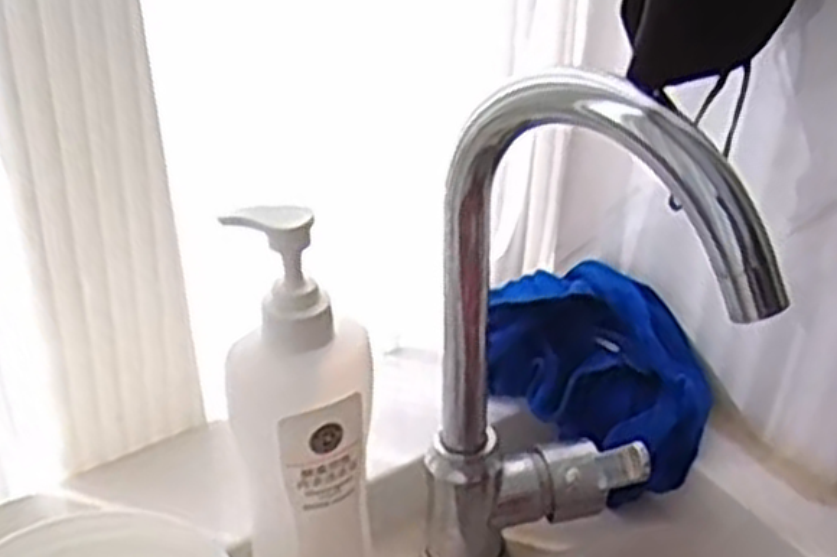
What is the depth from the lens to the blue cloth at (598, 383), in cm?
68.3
